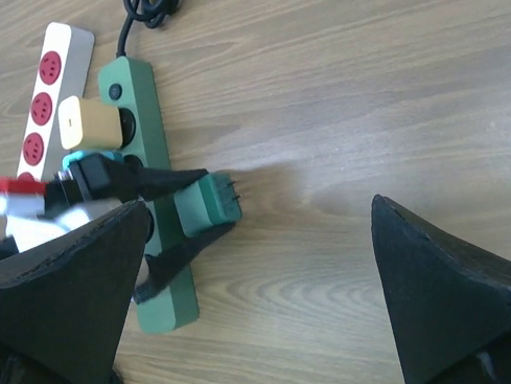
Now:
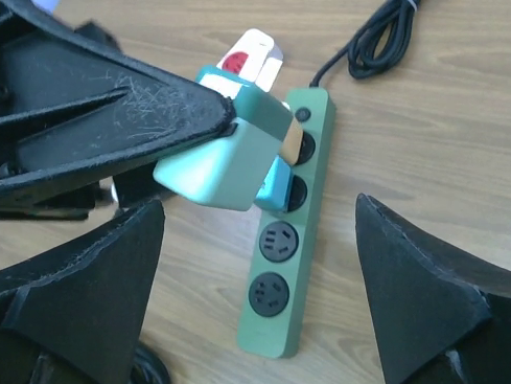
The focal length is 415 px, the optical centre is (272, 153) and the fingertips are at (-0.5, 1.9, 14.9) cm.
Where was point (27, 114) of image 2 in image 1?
out of view
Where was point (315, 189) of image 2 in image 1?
[149, 160]
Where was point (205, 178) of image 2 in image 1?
out of view
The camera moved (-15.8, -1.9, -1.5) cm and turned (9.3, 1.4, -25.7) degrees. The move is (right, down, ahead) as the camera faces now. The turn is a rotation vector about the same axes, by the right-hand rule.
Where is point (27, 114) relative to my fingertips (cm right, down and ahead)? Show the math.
Match in image 1: out of view, so can't triangulate
Depth by eye ≈ 13.3 cm
Right of the camera ≈ -8.0 cm
Down from the camera ≈ -1.3 cm
From the fingertips = (right, down, depth) - fingertips = (-8.0, -1.3, 13.3) - (-0.5, 1.9, 14.9) = (-7.5, -3.2, -1.6) cm
Between the fingers? no
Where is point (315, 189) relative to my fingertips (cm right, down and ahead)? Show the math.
Match in image 1: (149, 160)
Lens distortion: small
Corrected for the turn = (149, 160) rotated by (-9.3, -1.4, 25.7) degrees = (132, 169)
Shift in x = 132 - 315 = -183 px
Pixels from centre = 132 - 272 = -140 px
Depth = (focal length × move right - pixels from centre × move ahead) / shift = (415 × (-15.8) - (-140) × (-1.5)) / (-183) = (-6557 - 210) / (-183) = -6767 / (-183) = 37.0 cm
Right of the camera = (x - centre x) × depth / focal length = (315 - 272) × 37.0 / 415 = 3.8 cm
Down from the camera = (y - centre y) × depth / focal length = (189 - 153) × 37.0 / 415 = 3.2 cm
From the fingertips = (right, down, depth) - fingertips = (3.8, 3.2, 37.0) - (-0.5, 1.9, 14.9) = (4.3, 1.3, 22.1) cm
Between the fingers? no
